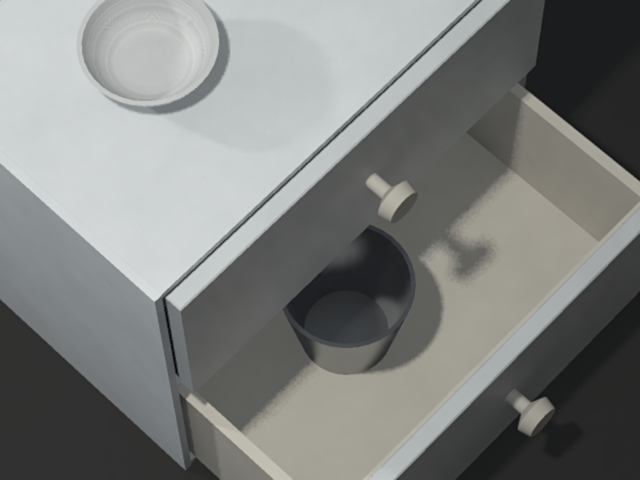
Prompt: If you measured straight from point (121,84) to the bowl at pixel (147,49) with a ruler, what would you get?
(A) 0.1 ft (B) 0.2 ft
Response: (A)

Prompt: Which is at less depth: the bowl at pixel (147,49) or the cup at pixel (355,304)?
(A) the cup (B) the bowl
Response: (B)

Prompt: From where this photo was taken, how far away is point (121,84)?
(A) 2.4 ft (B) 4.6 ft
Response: (B)

